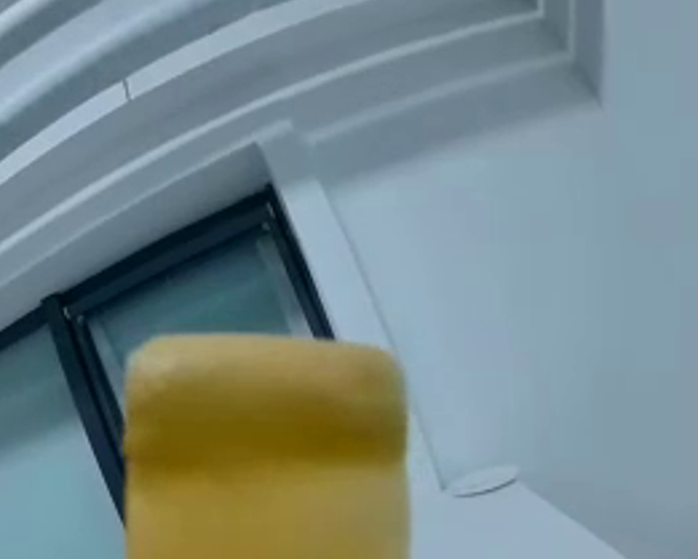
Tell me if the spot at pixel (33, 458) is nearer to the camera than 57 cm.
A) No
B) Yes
A
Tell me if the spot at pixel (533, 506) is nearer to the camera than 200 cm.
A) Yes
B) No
A
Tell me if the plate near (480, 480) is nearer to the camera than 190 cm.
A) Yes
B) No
A
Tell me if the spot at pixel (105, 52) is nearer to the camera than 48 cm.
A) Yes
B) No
B
